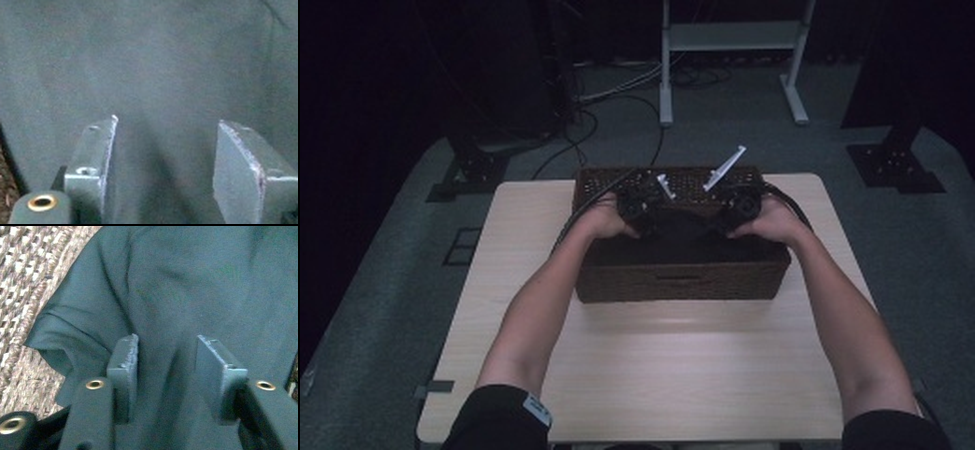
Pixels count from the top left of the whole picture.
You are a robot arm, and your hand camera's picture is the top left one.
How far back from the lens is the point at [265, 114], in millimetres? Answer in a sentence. In camera coordinates, the point at [265, 114] has a depth of 185 mm.
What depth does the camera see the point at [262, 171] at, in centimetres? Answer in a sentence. The distance from the camera to the point at [262, 171] is 7.8 cm.
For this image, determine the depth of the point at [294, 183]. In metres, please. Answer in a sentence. The point at [294, 183] appears at a camera distance of 0.075 m.
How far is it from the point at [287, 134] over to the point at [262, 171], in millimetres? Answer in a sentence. Going straight from the point at [287, 134] to the point at [262, 171] covers 117 mm.
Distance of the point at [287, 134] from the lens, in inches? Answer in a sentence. The camera sees the point at [287, 134] at a depth of 7.3 in.
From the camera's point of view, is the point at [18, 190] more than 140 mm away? yes
